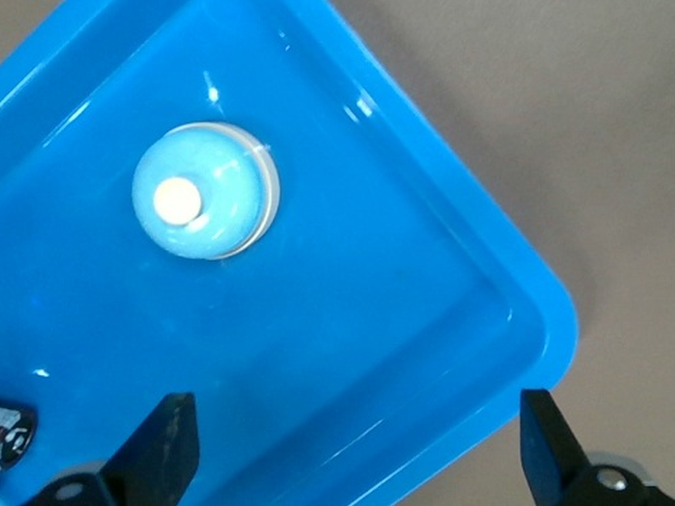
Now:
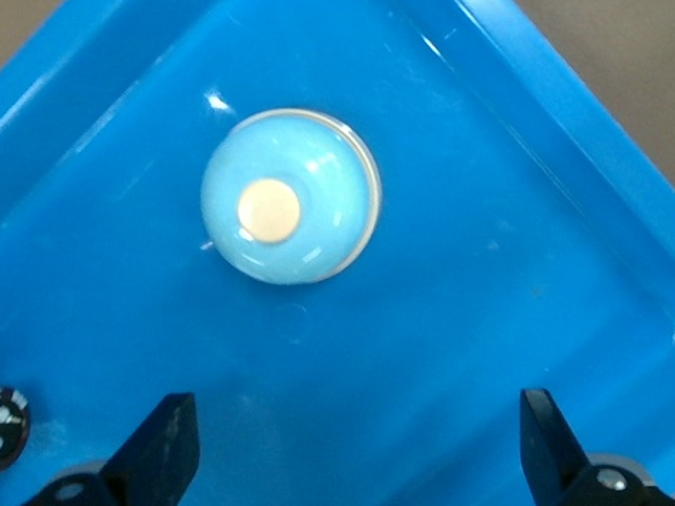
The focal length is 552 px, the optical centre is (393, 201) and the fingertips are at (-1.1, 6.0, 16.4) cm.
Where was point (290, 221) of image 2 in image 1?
[193, 209]
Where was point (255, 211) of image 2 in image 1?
[166, 201]
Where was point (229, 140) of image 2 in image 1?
[156, 144]
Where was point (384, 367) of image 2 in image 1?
[283, 331]
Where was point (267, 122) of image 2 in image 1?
[186, 133]
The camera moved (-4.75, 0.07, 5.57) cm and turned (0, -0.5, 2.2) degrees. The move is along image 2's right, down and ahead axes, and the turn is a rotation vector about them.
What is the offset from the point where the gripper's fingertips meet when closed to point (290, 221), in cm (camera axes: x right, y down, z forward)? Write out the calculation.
In image 1: (193, 209)
Lens distortion: small
With the camera's turn undone = (193, 209) rotated by (0, 0.5, -2.2) degrees = (199, 217)
Shift in x = 199 - 290 = -91 px
Pixels from centre = 199 - 393 = -194 px
Depth = (focal length · move right - pixels from centre · move ahead) / shift = (552 · (-4.75) - (-194) · 5.57) / (-91) = (-2622 - (-1080.58)) / (-91) = -1541.42 / (-91) = 16.9 cm
Right of the camera = (x - centre x) · depth / focal length = (290 - 393) · 16.9 / 552 = -3.2 cm
Down from the camera = (y - centre y) · depth / focal length = (221 - 201) · 16.9 / 552 = 0.6 cm
From the fingertips = (right, down, depth) - fingertips = (-3.2, 0.6, 16.9) - (-1.1, 6.0, 16.4) = (-2.1, -5.4, 0.5) cm
Between the fingers? no
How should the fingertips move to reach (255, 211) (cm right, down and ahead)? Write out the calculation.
In image 1: (166, 201)
Lens distortion: small
With the camera's turn undone = (166, 201) rotated by (0, 0.5, -2.2) degrees = (172, 210)
Shift in x = 172 - 255 = -83 px
Pixels from centre = 172 - 393 = -221 px
Depth = (focal length · move right - pixels from centre · move ahead) / shift = (552 · (-4.75) - (-221) · 5.57) / (-83) = (-2622 - (-1230.97)) / (-83) = -1391.03 / (-83) = 16.8 cm
Right of the camera = (x - centre x) · depth / focal length = (255 - 393) · 16.8 / 552 = -4.2 cm
Down from the camera = (y - centre y) · depth / focal length = (211 - 201) · 16.8 / 552 = 0.3 cm
From the fingertips = (right, down, depth) - fingertips = (-4.2, 0.3, 16.8) - (-1.1, 6.0, 16.4) = (-3.1, -5.7, 0.4) cm
Between the fingers? no
